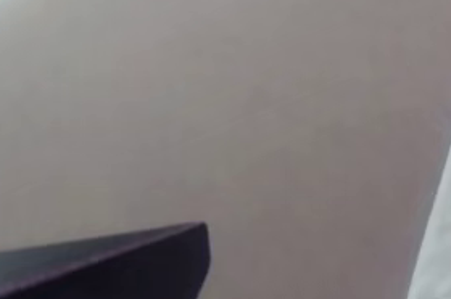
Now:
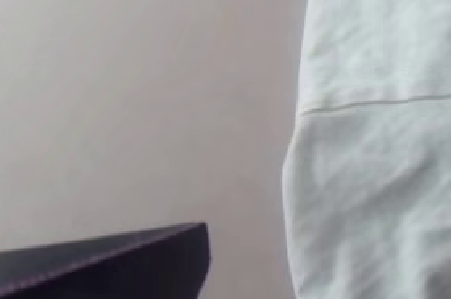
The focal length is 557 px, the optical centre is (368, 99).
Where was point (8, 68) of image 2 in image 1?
out of view
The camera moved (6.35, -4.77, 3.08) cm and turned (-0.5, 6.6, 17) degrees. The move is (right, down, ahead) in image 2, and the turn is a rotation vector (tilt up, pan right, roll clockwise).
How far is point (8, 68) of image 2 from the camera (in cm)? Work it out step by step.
In image 1: out of view, so can't triangulate
Depth by eye ≈ 33.3 cm
